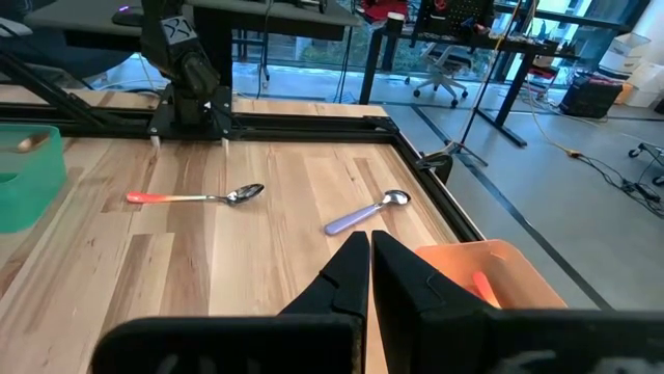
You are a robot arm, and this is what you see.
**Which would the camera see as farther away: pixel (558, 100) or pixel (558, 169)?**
The farther one is pixel (558, 100).

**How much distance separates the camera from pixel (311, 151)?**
The camera is 0.59 meters from pixel (311, 151).

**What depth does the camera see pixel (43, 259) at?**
About 0.34 meters from the camera.

